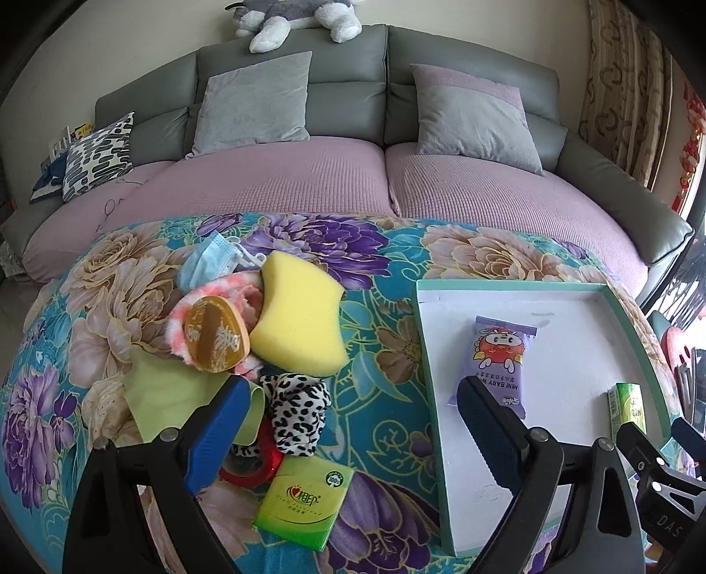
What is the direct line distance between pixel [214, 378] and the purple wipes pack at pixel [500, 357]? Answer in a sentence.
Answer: The distance from pixel [214, 378] to the purple wipes pack at pixel [500, 357] is 0.216 m.
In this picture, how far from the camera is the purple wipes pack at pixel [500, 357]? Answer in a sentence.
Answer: The purple wipes pack at pixel [500, 357] lies at roughly 0.189 m from the camera.
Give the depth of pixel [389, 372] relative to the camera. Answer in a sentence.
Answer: The distance between the lens and pixel [389, 372] is 0.216 m.
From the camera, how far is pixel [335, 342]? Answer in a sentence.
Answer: From the viewpoint of this photo, pixel [335, 342] is 0.199 m away.
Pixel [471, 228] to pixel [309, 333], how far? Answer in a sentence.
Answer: The straight-line distance between pixel [471, 228] and pixel [309, 333] is 0.312 m.
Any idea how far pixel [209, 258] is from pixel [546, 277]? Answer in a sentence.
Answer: A straight line from pixel [209, 258] to pixel [546, 277] would be 0.414 m long.
